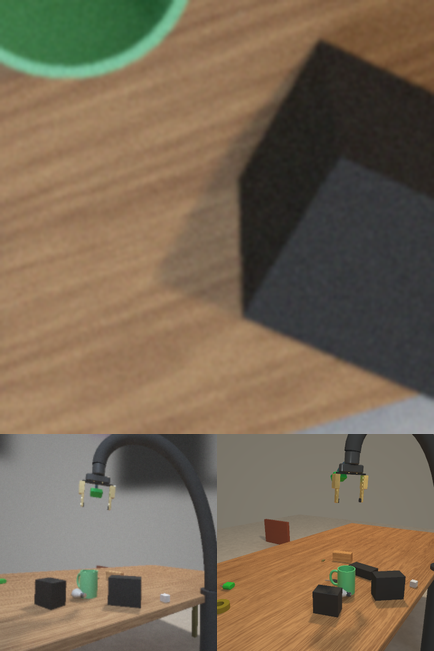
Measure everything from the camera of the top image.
Looking at this photo, is the spot at pixel [337, 223] farther from the camera than the spot at pixel [63, 220]? Reply YES or NO.
NO
Checking: how far is the spot at pixel [72, 343] from my camera right now, in centimeters? Number only.
50.3
What is the distance between the camera and the spot at pixel [15, 378], in centimeters? Number only.
51.1
Guess how far the spot at pixel [82, 405] is from the lens. Give it in centimeters. Number only.
51.7
